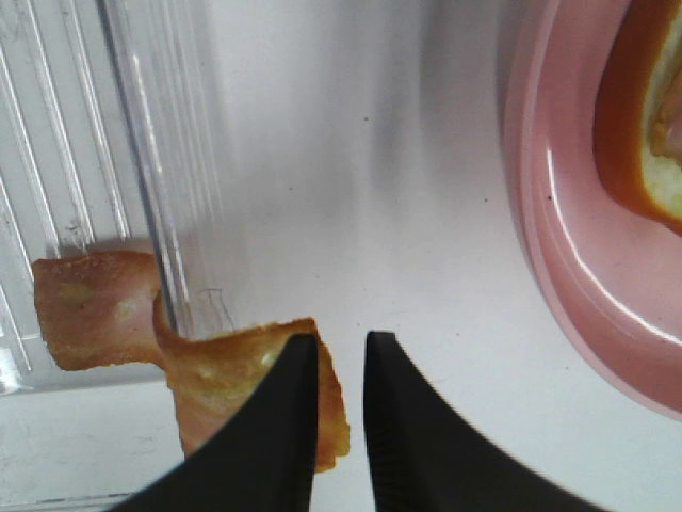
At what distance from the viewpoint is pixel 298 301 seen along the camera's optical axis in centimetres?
18.1

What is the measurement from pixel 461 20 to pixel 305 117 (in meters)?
0.052

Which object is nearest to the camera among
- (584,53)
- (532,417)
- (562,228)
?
(584,53)

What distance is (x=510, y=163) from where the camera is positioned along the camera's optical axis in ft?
0.517

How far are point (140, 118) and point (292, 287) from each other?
7.1 cm

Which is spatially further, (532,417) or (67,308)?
(532,417)

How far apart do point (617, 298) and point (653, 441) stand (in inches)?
3.15

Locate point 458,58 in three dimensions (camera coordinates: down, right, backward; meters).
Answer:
(-0.051, 0.035, -0.154)

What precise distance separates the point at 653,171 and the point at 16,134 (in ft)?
0.590

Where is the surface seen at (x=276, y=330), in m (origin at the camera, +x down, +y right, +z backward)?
(0.021, -0.014, -0.116)

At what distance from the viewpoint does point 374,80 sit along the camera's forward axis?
155mm

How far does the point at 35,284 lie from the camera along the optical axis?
0.165 m

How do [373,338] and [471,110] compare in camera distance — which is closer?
[373,338]

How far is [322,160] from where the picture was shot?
16.3cm

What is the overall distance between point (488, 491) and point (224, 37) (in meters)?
0.130

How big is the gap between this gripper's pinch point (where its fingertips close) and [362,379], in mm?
78

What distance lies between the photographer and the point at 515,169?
0.480 feet

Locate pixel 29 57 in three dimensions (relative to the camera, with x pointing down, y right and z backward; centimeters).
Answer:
(-4.8, -8.5, -14.6)

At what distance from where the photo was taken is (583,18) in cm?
14.3

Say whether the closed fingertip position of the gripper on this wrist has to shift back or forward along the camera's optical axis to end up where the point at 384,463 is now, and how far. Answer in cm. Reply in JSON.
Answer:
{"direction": "back", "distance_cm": 2.9}

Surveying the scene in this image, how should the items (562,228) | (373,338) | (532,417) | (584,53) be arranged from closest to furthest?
(373,338), (584,53), (562,228), (532,417)

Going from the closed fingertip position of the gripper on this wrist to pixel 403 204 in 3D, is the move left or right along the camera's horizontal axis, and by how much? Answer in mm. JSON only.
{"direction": "right", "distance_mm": 21}

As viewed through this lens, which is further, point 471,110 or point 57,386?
point 57,386

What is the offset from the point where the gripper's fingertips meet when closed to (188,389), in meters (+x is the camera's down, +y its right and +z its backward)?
(0.005, -0.035, -0.001)

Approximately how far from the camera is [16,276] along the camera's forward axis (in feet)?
0.558

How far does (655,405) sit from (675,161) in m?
0.081

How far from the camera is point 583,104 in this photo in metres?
0.153
